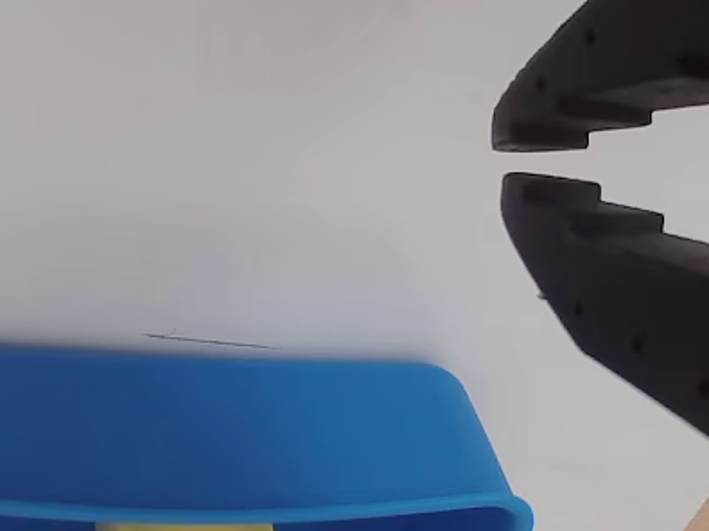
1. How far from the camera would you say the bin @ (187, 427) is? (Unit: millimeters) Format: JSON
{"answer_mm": 272}
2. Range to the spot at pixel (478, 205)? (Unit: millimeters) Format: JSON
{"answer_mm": 310}
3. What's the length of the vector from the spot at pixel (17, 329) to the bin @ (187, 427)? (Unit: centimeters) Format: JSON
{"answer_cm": 10.0}
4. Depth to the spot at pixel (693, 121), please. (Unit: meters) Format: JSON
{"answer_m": 0.306}
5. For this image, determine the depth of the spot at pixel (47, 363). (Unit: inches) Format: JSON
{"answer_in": 10.8}
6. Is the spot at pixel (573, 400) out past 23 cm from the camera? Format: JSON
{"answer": true}
